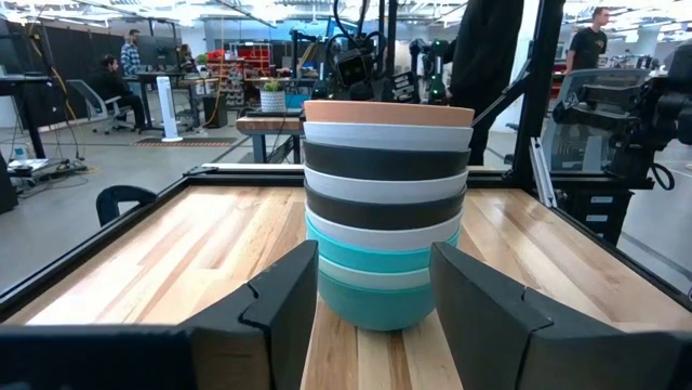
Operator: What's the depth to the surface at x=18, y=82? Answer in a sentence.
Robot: Seen from the camera, the surface at x=18, y=82 lies at a depth of 3328 millimeters.
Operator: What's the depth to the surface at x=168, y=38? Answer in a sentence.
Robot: Seen from the camera, the surface at x=168, y=38 lies at a depth of 5126 millimeters.
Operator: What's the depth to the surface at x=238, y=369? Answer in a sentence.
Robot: Seen from the camera, the surface at x=238, y=369 lies at a depth of 45 millimeters.
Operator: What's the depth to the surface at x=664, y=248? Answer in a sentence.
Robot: Seen from the camera, the surface at x=664, y=248 lies at a depth of 2368 millimeters.
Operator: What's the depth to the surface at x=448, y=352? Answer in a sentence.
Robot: Seen from the camera, the surface at x=448, y=352 lies at a depth of 321 millimeters.
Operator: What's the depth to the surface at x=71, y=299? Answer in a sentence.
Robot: Seen from the camera, the surface at x=71, y=299 lies at a depth of 391 millimeters.
